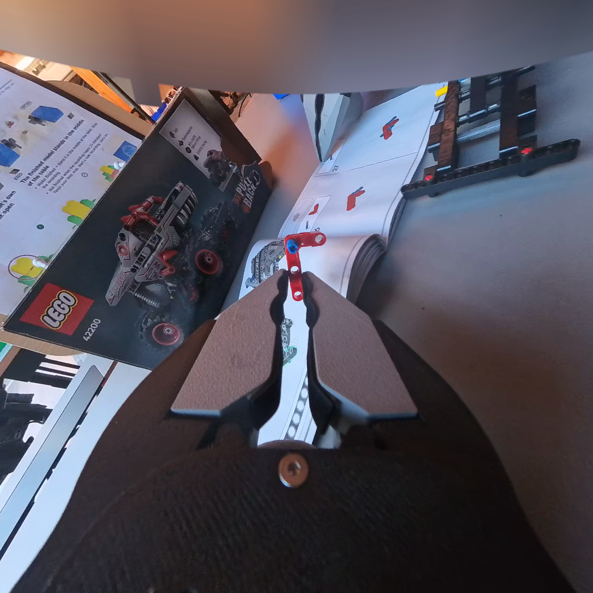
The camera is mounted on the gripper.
Verify: the printed sheet located at [41, 166] has smaller depth from the camera than the white container located at [330, 122].
A) Yes
B) No
Answer: B
Verify: the red L-shaped lego beam located at [296, 256] has smaller depth from the camera than the lego box located at [154, 244].
A) No
B) Yes
Answer: B
Verify: pixel [507, 150] has smaller depth from the camera than the open instruction booklet located at [359, 166].
A) No
B) Yes
Answer: B
Verify: pixel [267, 150] has smaller depth from the camera than pixel [186, 555].
A) No
B) Yes
Answer: A
Verify: pixel [66, 394] has smaller depth from the camera than pixel [62, 372].
A) Yes
B) No
Answer: A
